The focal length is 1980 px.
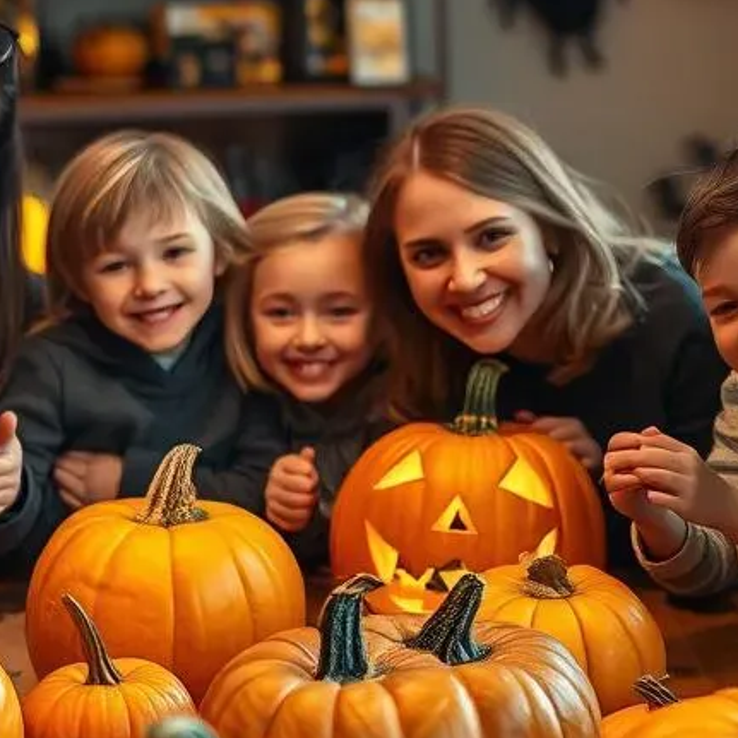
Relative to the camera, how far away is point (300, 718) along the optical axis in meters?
1.35

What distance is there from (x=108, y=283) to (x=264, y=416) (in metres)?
0.25

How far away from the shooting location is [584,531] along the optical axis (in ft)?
6.88

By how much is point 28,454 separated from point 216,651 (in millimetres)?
665

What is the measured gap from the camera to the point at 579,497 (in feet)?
6.89

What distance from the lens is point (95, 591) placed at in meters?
1.77

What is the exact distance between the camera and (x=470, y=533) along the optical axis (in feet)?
6.70

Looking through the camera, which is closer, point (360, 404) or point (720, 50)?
point (360, 404)

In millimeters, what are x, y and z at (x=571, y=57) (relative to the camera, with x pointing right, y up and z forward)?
(686, 1062, 6810)

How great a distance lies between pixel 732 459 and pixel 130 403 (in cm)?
74

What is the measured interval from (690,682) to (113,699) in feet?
1.93

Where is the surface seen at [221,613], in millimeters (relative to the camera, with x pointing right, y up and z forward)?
(-132, -220, 1770)

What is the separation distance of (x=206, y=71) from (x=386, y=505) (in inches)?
175

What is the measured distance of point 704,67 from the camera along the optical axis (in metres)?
6.81

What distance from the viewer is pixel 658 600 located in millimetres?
2135

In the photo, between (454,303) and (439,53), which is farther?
(439,53)

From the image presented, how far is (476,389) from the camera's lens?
2.12 metres

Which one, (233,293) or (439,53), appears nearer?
(233,293)

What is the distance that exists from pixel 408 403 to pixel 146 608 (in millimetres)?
690

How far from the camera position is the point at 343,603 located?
140 cm

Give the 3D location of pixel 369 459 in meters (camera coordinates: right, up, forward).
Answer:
(0.00, -0.10, 2.12)
